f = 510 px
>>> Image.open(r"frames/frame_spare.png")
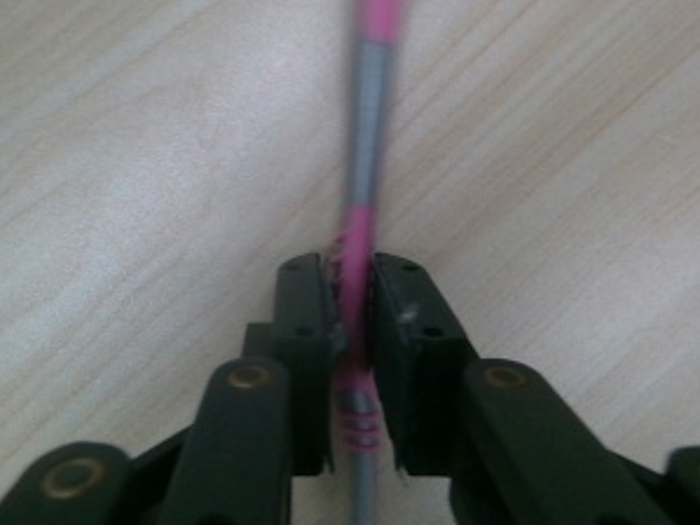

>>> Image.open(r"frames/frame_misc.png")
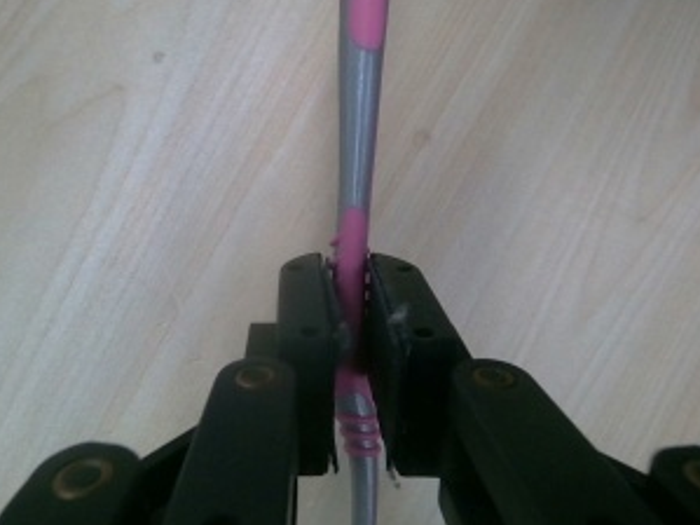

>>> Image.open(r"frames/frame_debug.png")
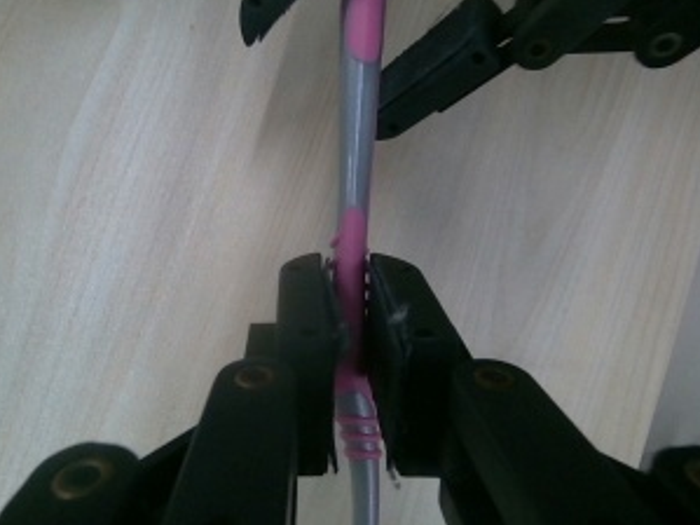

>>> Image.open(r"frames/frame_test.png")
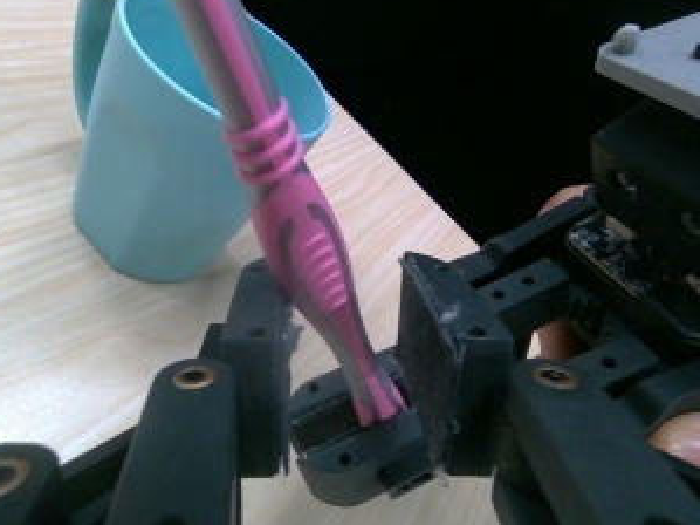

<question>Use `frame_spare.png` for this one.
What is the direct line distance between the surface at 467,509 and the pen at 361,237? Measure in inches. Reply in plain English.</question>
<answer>The real-world distance between the surface at 467,509 and the pen at 361,237 is approximately 2.0 in.</answer>
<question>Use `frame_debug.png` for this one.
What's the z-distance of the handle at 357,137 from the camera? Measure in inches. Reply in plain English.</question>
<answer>Measured from the camera, the handle at 357,137 is 3.5 in away.</answer>
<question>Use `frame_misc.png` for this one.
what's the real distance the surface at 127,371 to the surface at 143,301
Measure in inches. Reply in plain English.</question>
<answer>Measured in 3D, the distance from the surface at 127,371 to the surface at 143,301 is 0.9 in.</answer>
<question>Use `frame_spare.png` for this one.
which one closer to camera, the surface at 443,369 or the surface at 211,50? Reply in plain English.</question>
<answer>Of the surface at 443,369 and the surface at 211,50, the camera is closer to the surface at 443,369.</answer>
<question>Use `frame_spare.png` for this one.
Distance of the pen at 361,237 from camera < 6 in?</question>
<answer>yep</answer>
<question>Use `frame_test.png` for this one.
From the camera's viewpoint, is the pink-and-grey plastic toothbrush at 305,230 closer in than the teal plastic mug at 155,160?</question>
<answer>yep</answer>
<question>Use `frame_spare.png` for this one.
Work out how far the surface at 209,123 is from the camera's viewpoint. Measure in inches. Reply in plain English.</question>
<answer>Relative to the camera, the surface at 209,123 sits at a depth of 4.2 in.</answer>
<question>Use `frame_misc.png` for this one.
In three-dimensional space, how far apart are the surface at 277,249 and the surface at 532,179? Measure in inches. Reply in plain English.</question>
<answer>The actual distance between the surface at 277,249 and the surface at 532,179 is close to 3.5 in.</answer>
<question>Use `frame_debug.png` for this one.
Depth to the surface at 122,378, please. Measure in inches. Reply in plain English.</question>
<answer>Relative to the camera, the surface at 122,378 sits at a depth of 6.0 in.</answer>
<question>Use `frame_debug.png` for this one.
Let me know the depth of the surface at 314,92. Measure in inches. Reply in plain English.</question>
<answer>From where the picture was taken, the surface at 314,92 is about 6.8 in away.</answer>
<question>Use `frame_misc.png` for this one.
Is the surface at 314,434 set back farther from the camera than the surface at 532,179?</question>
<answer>nope</answer>
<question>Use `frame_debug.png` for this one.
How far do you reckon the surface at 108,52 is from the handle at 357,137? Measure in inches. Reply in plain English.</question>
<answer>distance from the surface at 108,52 to the handle at 357,137 is roughly 4.3 in</answer>
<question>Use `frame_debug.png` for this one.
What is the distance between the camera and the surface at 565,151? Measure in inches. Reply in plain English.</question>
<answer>The estimated depth of the surface at 565,151 from the camera is 7.9 in.</answer>
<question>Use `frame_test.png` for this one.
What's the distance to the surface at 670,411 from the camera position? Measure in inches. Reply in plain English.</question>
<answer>The z-distance from the camera to the surface at 670,411 is 4.8 in.</answer>
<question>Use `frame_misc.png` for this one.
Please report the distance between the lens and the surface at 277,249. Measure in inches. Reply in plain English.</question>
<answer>The camera is separated from the surface at 277,249 by 6.2 in.</answer>
